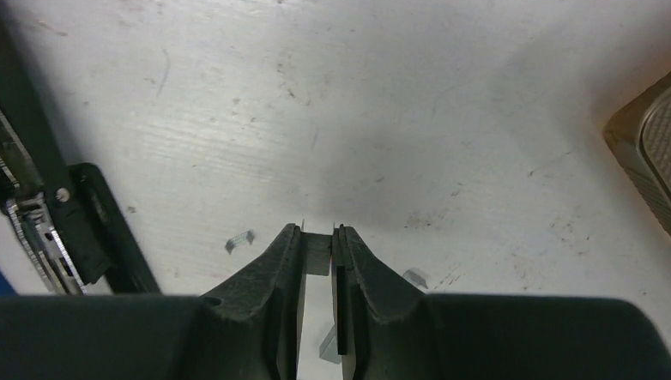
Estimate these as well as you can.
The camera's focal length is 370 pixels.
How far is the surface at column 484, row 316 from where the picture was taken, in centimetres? 3.3 cm.
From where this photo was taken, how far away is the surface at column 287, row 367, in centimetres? 8.9 cm.
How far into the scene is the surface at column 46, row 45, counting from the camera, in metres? 0.145 m.
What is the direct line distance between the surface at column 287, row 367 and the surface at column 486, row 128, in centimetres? 13.1 cm.
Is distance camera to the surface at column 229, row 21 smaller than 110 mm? No.
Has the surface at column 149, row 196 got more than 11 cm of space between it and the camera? Yes.
